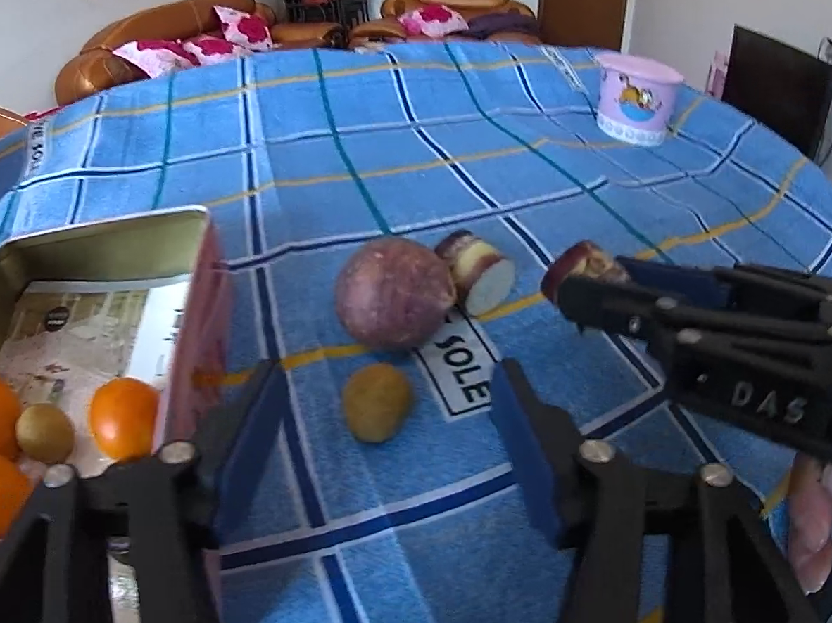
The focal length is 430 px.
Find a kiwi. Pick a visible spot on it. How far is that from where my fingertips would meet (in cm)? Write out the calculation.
Where the fingertips would meet: pixel (385, 371), depth ~ 13.1 cm
Kiwi: pixel (377, 401), depth ~ 14.6 cm
Forward = object depth - fingertip depth = 14.6 - 13.1 = 1.5 cm
Right of the fingertips ~ -0.3 cm
Down from the fingertips ~ 1.5 cm
Total distance = sqrt(forward**2 + right**2 + down**2) = sqrt(1.5**2 + (-0.3)**2 + 1.5**2) = 2.1 cm
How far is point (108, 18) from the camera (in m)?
1.98
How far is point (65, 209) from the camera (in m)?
0.28
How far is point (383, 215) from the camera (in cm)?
27.4
